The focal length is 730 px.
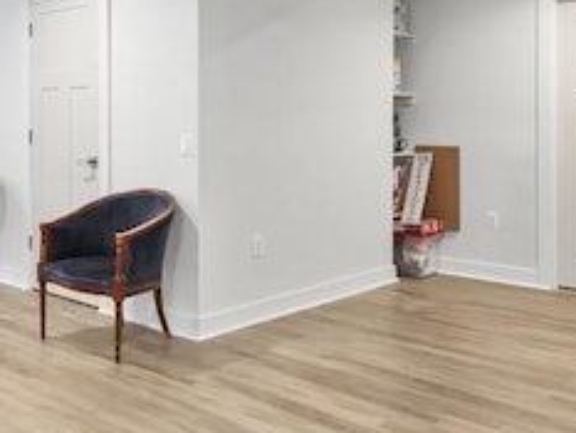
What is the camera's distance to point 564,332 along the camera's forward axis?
483cm

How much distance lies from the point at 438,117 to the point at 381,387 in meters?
3.16

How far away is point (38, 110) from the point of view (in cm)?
507

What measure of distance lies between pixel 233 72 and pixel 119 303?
1526mm

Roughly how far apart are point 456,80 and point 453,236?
4.13 feet

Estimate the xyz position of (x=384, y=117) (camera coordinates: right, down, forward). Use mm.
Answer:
(690, -768, 5721)

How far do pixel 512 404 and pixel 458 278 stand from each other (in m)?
2.66

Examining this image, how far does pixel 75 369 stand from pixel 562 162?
3.87m

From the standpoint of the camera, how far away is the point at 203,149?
4.21 meters

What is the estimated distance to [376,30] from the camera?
5.56 metres

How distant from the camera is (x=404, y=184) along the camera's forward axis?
250 inches

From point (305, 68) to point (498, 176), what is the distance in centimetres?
198

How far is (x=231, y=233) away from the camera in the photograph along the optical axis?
14.7ft

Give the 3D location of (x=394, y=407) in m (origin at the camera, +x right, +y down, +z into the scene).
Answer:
(0.43, 0.82, 3.51)

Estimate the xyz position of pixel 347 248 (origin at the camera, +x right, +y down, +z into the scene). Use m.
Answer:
(0.38, 0.21, 5.48)

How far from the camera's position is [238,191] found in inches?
176

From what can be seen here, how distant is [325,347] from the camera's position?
4.30 m

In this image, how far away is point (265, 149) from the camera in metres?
4.66

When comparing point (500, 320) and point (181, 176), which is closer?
point (181, 176)

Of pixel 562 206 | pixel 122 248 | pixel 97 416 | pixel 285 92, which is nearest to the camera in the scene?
pixel 97 416

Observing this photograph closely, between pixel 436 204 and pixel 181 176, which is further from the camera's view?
pixel 436 204

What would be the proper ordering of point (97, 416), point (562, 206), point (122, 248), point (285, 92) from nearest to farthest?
point (97, 416), point (122, 248), point (285, 92), point (562, 206)
